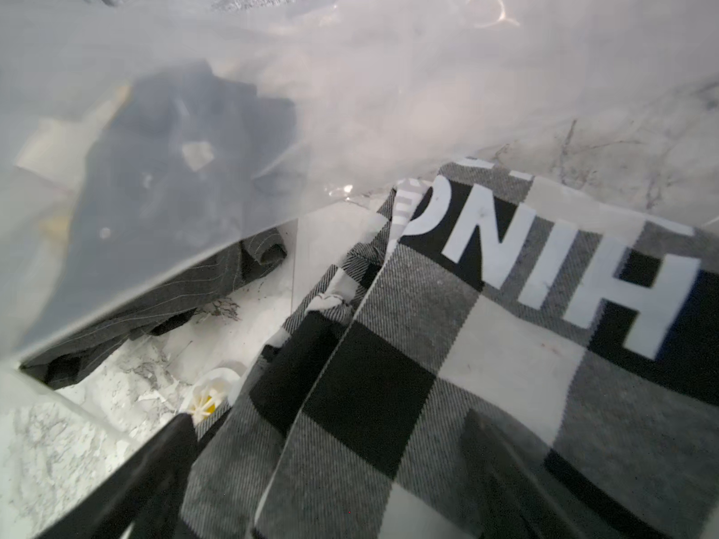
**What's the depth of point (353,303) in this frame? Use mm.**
125 millimeters

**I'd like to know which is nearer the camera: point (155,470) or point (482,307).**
point (155,470)

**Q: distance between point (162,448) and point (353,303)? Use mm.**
76 millimeters

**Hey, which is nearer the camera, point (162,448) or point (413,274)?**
point (162,448)

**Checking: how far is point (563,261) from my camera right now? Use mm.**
114 millimeters

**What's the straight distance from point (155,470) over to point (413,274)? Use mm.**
97 millimeters

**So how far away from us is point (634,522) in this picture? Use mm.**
88 millimeters

